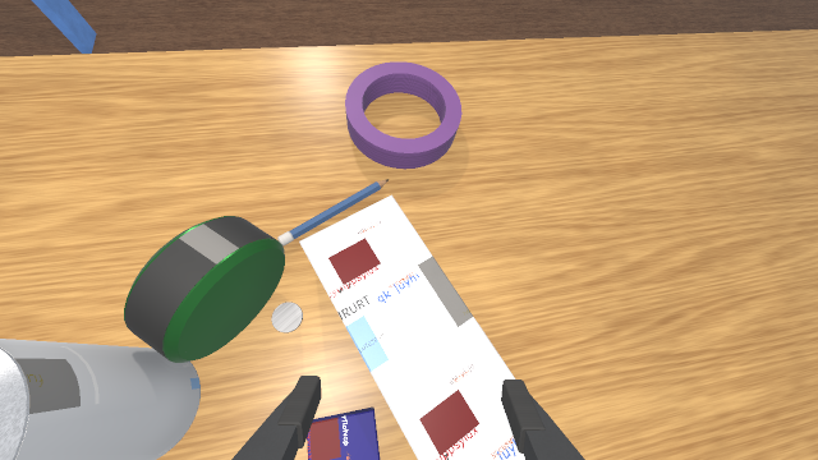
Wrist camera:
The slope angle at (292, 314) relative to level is 0 deg.
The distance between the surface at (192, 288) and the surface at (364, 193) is 0.146 m.
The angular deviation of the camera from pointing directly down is 23 deg.
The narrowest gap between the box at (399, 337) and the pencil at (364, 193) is 0.027 m.
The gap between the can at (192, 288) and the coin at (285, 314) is 0.007 m.
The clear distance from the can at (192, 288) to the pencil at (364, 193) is 0.017 m.
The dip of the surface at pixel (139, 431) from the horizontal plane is 90 deg.
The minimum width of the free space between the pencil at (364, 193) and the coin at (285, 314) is 0.044 m.
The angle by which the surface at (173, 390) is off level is 90 deg.
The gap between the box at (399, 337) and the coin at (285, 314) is 0.022 m.
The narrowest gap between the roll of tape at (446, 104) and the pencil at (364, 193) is 0.015 m.
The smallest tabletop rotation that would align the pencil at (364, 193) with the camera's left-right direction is 37 deg.
